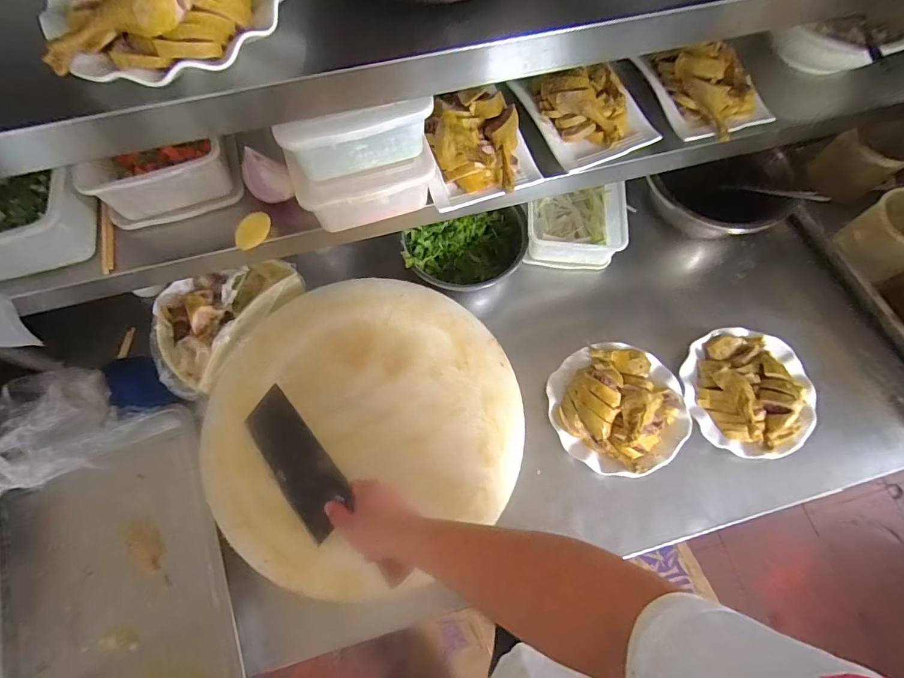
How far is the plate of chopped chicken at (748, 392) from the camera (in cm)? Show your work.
Edges: (684, 392), (816, 392)
Real span ≈ 21.2 cm
Apparent span = 816 - 684 = 132 px
Focal length ≈ 440 px
Distance = focal length * real span / apparent span = 440 * 21.2 / 132 = 70.7 cm
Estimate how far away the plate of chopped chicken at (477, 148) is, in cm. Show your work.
Edges: (460, 90), (493, 198)
Real span ≈ 15.2 cm
Apparent span = sqrt((493 - 460)^2 + (198 - 90)^2) = 113 px
Distance = focal length * real span / apparent span = 440 * 15.2 / 113 = 59.2 cm
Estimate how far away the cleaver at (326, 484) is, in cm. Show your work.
Edges: (262, 396), (395, 586)
Real span ≈ 31.1 cm
Apparent span = sqrt((395 - 262)^2 + (586 - 396)^2) = 232 px
Distance = focal length * real span / apparent span = 440 * 31.1 / 232 = 59.0 cm
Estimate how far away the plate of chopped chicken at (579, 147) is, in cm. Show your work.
Edges: (508, 83), (661, 138)
Real span ≈ 23.2 cm
Apparent span = sqrt((661 - 508)^2 + (138 - 83)^2) = 163 px
Distance = focal length * real span / apparent span = 440 * 23.2 / 163 = 62.6 cm
